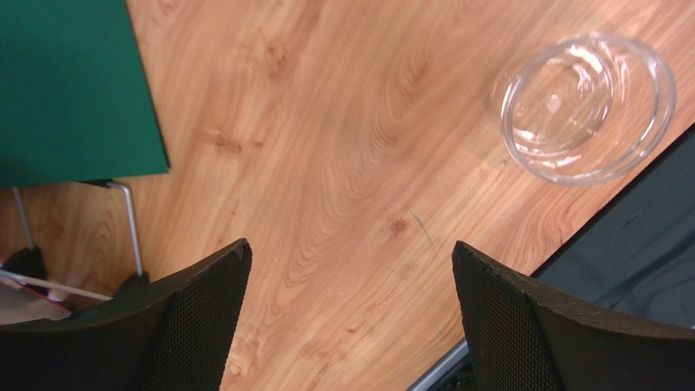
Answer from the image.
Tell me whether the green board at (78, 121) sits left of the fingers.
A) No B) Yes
B)
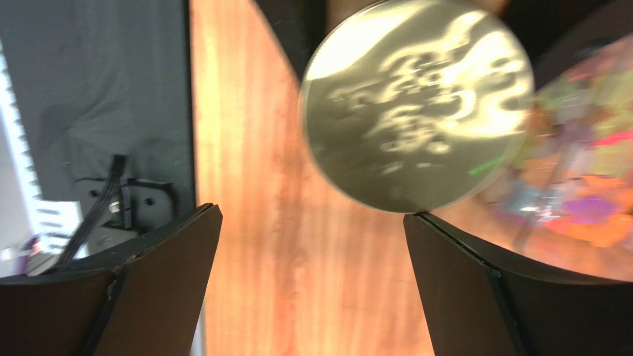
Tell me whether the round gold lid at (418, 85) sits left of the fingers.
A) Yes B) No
B)
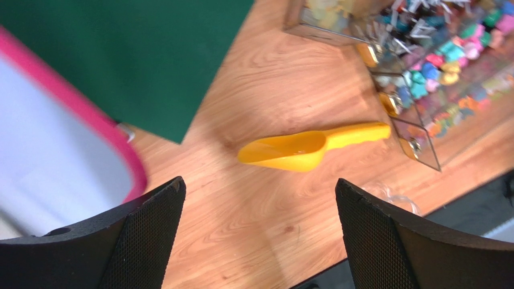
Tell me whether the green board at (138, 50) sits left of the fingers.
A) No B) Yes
B)
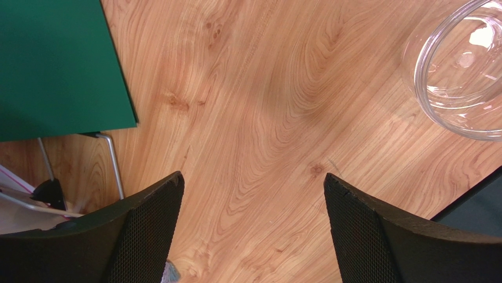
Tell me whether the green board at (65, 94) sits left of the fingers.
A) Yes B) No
A)
